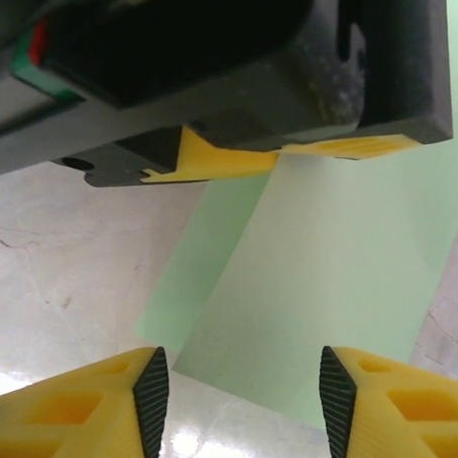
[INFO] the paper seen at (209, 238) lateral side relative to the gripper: left
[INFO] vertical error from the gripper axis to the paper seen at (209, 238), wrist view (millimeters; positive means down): -4
